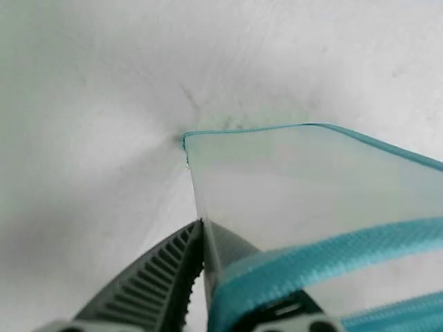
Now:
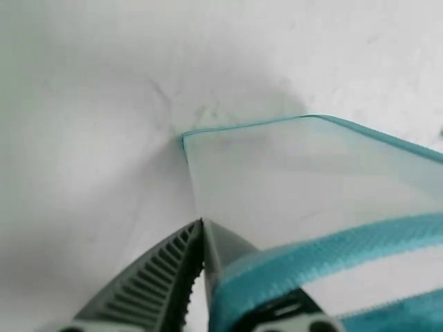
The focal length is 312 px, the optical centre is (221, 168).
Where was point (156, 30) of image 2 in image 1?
[196, 39]
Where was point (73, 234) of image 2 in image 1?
[92, 225]
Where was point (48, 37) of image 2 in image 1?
[91, 33]
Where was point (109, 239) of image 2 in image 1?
[126, 234]
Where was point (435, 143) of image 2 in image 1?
out of view
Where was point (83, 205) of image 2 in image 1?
[105, 197]
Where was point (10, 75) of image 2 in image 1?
[50, 64]
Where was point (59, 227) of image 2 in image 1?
[78, 217]
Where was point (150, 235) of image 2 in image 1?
[166, 234]
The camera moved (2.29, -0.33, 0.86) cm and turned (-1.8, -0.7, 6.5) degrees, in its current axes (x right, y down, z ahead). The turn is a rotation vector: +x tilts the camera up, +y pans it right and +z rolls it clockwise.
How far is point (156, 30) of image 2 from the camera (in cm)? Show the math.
Match in image 1: (196, 39)
Lens distortion: small
Corrected for the turn = (196, 39) rotated by (1.8, 0.7, -6.5) degrees = (184, 31)
Disparity in x = 184 − 156 = 28 px
Pixels from centre = 184 − 221 = -37 px
Depth = (focal length × move right − pixels from centre × move ahead) / disparity = (312 × 2.29 − (-37) × 0.86) / 28 = (714.48 − (-31.82)) / 28 = 746.3 / 28 = 26.7 cm
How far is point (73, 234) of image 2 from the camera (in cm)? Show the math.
Match in image 1: (92, 225)
Lens distortion: small
Corrected for the turn = (92, 225) rotated by (1.8, 0.7, -6.5) degrees = (104, 229)
Disparity in x = 104 − 73 = 31 px
Pixels from centre = 104 − 221 = -117 px
Depth = (focal length × move right − pixels from centre × move ahead) / disparity = (312 × 2.29 − (-117) × 0.86) / 31 = (714.48 − (-100.62)) / 31 = 815.1 / 31 = 26.3 cm
